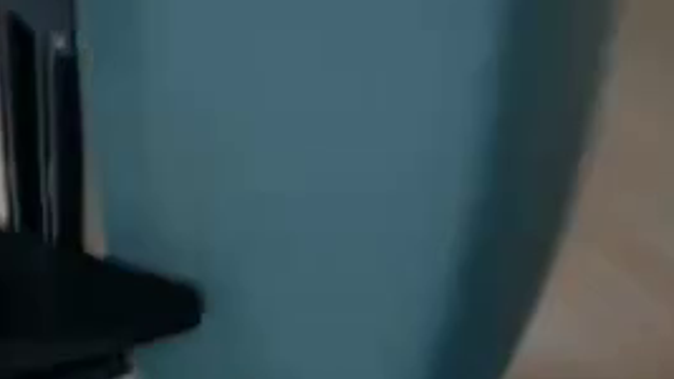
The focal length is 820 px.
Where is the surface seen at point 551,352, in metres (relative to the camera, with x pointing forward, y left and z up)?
(0.313, -0.084, -0.064)

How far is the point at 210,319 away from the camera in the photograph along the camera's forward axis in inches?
7.90

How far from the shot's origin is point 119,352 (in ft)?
0.651

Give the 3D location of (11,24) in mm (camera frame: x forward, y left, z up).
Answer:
(540, 209, 105)

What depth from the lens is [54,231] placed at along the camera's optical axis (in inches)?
23.71

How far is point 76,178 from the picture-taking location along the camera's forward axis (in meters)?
0.563

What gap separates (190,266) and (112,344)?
0.027 meters

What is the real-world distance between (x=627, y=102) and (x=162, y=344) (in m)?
0.163

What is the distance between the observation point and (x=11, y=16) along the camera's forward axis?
537 millimetres

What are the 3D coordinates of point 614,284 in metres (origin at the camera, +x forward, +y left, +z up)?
(0.285, -0.098, -0.034)

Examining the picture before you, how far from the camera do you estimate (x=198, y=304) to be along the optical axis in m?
0.202

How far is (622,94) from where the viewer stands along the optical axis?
0.266 meters

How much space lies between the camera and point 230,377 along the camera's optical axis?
0.193 meters

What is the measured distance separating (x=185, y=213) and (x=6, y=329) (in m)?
0.050

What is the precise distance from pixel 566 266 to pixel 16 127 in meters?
0.432

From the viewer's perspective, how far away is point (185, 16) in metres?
0.202
